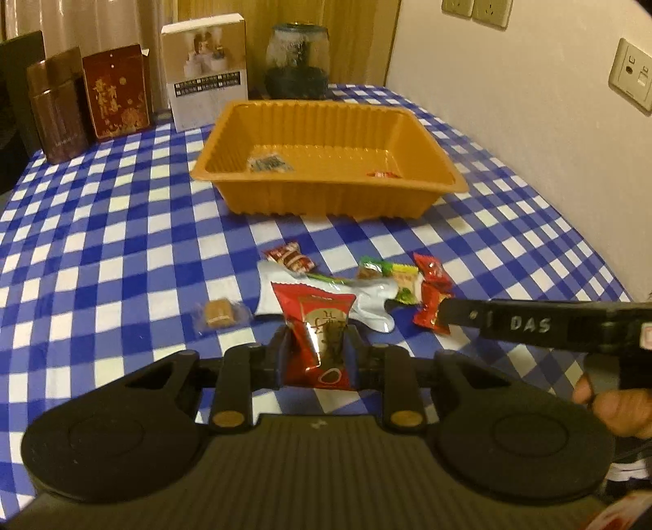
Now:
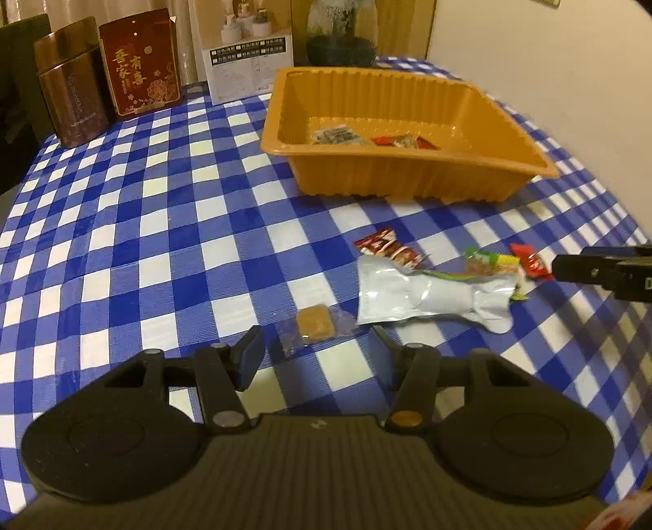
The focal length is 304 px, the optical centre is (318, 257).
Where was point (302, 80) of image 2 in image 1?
[247, 112]
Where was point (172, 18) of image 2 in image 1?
[144, 53]
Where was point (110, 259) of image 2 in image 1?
[79, 260]
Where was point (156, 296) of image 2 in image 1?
[109, 288]
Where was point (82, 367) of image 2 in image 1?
[51, 339]
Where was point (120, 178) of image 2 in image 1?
[92, 195]
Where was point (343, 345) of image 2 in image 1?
[241, 331]
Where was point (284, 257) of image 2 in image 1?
[207, 262]
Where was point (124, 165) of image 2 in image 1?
[97, 184]
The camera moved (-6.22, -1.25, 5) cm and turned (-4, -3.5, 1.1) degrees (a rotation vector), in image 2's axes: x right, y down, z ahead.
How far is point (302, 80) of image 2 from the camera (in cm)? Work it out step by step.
Same point in image 1: (247, 112)
Lens distortion: too large to triangulate
Depth ≈ 33.4 cm
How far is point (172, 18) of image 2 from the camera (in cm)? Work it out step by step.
Same point in image 1: (144, 53)
Lens distortion: too large to triangulate
Depth ≈ 30.4 cm
